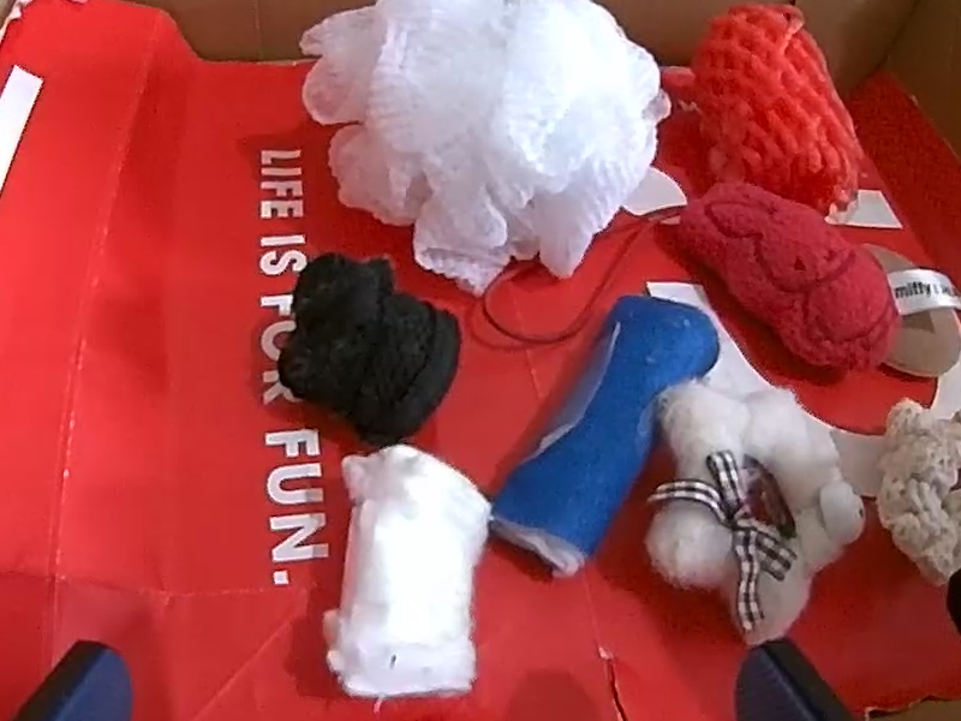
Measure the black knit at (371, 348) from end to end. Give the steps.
True span ~ 3.9 cm
Opposite edges: (293, 296), (442, 396)
Span in the image = sqrt((442 - 293)**2 + (396 - 296)**2) = 179 px
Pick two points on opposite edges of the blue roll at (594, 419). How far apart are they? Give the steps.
True span ~ 2.3 cm
Opposite edges: (564, 401), (648, 453)
Span in the image = sqrt((648 - 564)**2 + (453 - 401)**2) = 99 px
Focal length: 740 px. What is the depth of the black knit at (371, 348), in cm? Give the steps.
Depth = focal length * true span / span in the image = 740 * 3.9 / 179 = 16.1 cm
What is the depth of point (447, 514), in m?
0.14
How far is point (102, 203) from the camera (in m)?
0.18
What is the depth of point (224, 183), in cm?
21.3
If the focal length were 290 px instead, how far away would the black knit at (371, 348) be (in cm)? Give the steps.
Depth = focal length * true span / span in the image = 290 * 3.9 / 179 = 6.3 cm
